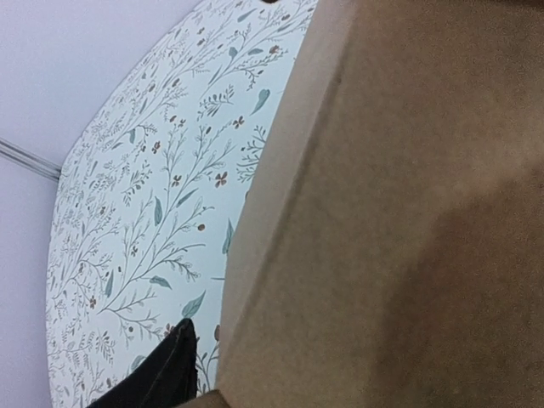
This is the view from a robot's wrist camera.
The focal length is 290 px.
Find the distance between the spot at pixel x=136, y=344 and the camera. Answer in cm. 22.7 centimetres
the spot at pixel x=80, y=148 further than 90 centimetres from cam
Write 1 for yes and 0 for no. 0
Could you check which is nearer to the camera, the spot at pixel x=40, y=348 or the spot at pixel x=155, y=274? the spot at pixel x=155, y=274
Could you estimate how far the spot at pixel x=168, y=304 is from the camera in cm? 22.0 centimetres
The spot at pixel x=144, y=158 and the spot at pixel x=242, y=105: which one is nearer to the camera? the spot at pixel x=242, y=105
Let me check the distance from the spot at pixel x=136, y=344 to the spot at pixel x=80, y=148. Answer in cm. 51.7 centimetres
